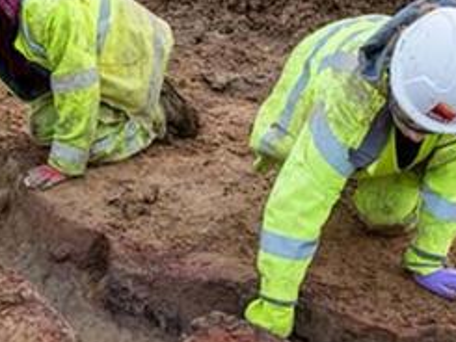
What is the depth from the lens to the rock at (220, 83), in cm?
583.2
